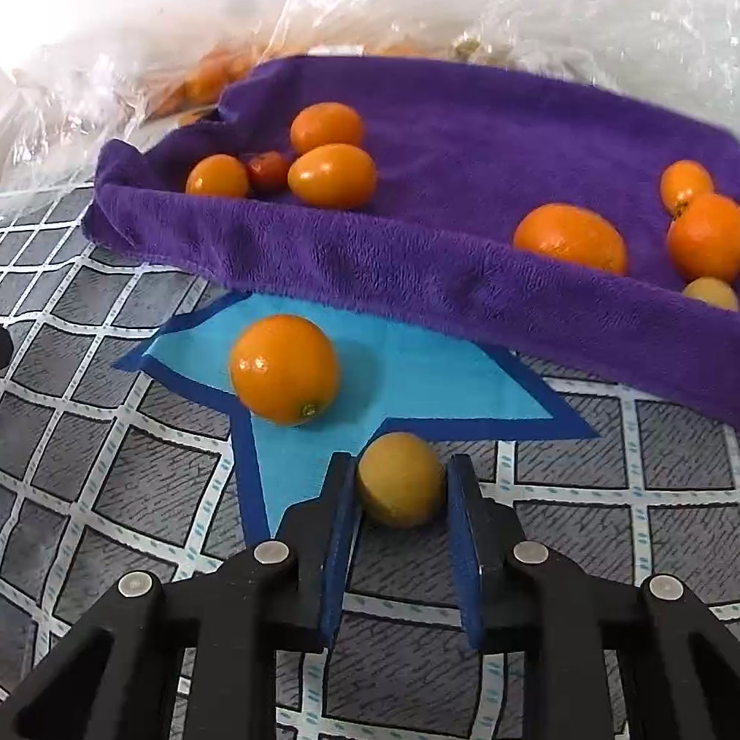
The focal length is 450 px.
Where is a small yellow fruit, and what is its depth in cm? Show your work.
Position in the image: (400, 477)
Opposite edges: (401, 432), (401, 528)
Apparent size = 528 - 432 = 96 px
Physical size ≈ 2.5 cm
Depth = focal length × physical size / apparent size = 450 × 2.5 / 96 = 11.7 cm
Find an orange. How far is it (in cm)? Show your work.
Position in the image: (284, 370)
Opposite edges: (259, 320), (308, 418)
Apparent size = √((308 - 259)² + (418 - 320)²) = 110 px
Physical size ≈ 3.2 cm
Depth = focal length × physical size / apparent size = 450 × 3.2 / 110 = 13.1 cm
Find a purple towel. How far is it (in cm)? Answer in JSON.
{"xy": [538, 149], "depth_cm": 24.0}
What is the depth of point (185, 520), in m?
0.12
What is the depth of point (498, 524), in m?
0.09
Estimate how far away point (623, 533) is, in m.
0.11
